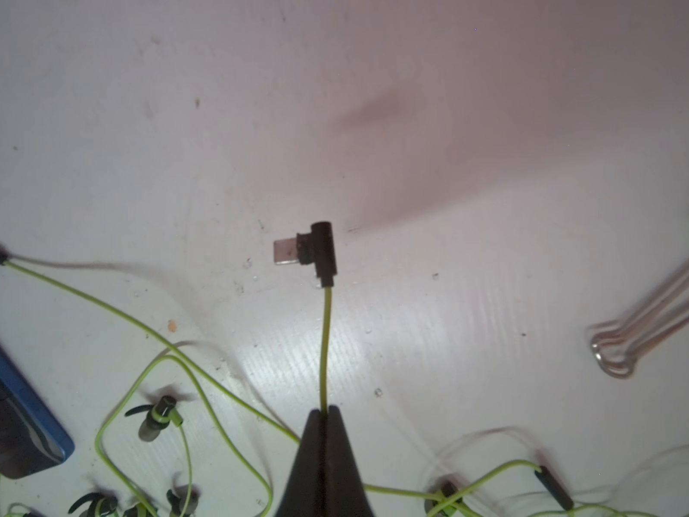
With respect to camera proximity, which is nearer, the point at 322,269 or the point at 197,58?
the point at 322,269

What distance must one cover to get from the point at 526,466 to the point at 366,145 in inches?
7.74

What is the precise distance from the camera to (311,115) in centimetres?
13.2

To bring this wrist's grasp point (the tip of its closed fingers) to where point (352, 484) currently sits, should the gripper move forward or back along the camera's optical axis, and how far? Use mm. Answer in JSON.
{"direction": "back", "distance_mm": 34}

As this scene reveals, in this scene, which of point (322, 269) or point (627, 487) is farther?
point (627, 487)

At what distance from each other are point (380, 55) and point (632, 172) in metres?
0.12

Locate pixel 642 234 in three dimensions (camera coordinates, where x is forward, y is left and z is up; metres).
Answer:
(0.139, -0.133, 0.010)

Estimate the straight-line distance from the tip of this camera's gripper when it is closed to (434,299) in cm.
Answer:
8.4

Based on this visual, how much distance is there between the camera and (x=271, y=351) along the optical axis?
171 mm

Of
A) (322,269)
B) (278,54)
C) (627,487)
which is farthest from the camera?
(627,487)

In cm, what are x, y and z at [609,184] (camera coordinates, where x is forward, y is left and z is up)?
(13.4, -11.5, 3.0)

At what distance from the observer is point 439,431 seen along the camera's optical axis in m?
0.18

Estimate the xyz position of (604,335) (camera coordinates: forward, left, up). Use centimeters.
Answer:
(15.3, -12.9, -3.6)

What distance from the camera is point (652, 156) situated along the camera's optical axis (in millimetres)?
130

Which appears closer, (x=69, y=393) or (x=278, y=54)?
(x=278, y=54)

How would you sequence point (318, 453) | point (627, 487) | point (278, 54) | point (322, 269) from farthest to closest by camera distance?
point (627, 487) → point (278, 54) → point (322, 269) → point (318, 453)

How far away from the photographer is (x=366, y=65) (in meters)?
0.12

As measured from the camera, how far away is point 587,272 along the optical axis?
14.5cm

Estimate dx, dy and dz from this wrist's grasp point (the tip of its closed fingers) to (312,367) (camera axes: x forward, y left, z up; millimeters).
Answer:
(76, 14, -10)

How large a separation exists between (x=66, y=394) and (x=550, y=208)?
31.6 cm

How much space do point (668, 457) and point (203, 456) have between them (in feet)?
0.92

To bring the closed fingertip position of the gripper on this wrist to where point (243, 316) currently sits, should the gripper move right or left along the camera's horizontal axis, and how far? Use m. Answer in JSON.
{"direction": "left", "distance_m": 0.054}

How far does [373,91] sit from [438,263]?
81mm

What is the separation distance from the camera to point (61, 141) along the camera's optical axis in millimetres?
143

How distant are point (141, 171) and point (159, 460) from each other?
0.19 metres

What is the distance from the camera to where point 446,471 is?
7.32 inches

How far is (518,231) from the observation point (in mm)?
142
